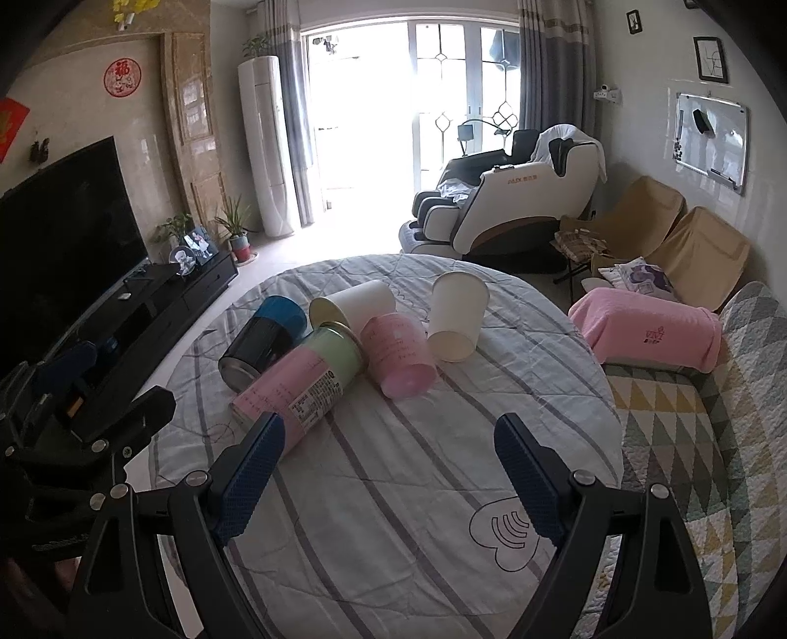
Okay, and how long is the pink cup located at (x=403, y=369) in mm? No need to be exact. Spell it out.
eighty-three millimetres
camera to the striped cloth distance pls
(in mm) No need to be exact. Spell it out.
two hundred millimetres
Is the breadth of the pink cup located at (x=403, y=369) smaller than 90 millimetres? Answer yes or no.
yes
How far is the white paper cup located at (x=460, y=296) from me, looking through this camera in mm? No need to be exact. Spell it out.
three hundred twenty-nine millimetres
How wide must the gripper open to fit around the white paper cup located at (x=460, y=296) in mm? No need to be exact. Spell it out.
fifty-nine millimetres
